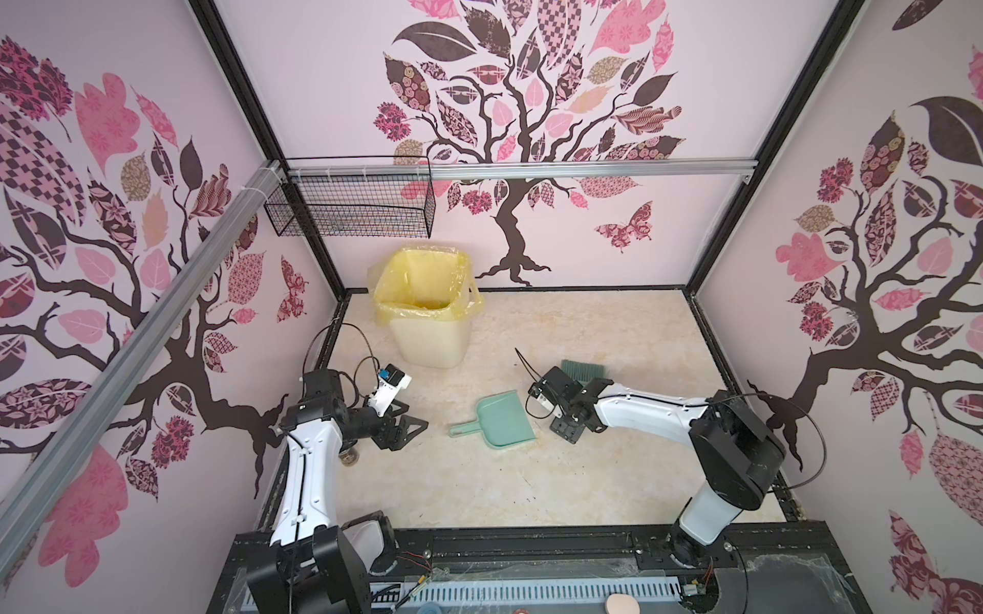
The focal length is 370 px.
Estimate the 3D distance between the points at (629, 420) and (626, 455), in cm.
34.5
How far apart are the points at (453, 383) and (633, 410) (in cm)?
55.7
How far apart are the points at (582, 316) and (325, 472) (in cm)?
85.7
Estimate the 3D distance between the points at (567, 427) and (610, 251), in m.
0.619
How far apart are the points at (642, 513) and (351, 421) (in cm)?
64.1
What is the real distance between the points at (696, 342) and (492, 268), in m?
0.662
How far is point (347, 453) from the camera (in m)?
0.826
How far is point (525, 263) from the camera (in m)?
1.212
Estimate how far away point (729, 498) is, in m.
0.490
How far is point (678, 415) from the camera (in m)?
0.515
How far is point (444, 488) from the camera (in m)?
0.843
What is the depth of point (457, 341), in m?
0.959
